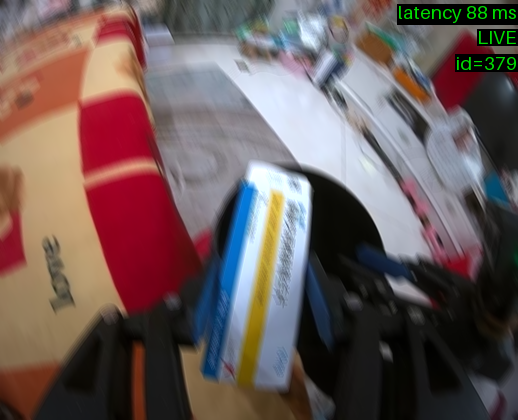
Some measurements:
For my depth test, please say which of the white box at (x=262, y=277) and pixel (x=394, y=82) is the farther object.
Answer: pixel (x=394, y=82)
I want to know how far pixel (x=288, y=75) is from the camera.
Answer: 143.3 cm
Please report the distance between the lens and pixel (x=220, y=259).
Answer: 11.2 cm
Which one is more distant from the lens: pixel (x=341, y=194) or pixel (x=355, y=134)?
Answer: pixel (x=355, y=134)
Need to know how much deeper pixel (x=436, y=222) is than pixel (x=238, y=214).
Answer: 93.1 cm
